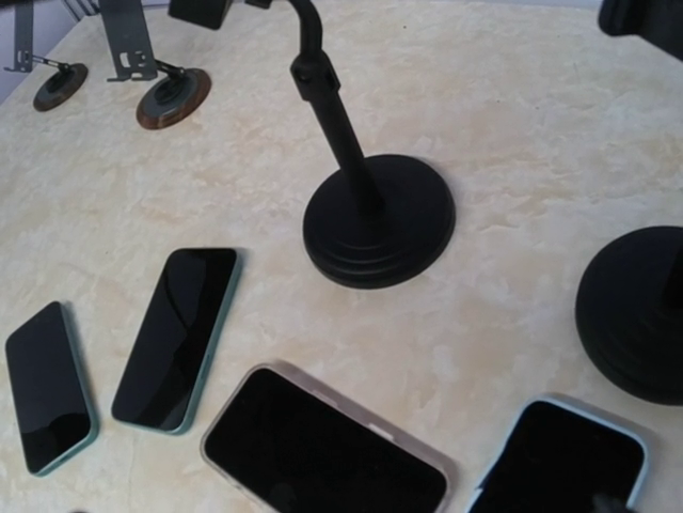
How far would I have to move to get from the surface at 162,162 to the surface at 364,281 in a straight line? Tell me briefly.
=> Around 274mm.
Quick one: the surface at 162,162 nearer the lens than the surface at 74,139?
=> Yes.
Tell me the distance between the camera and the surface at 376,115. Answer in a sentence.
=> Its depth is about 464mm.
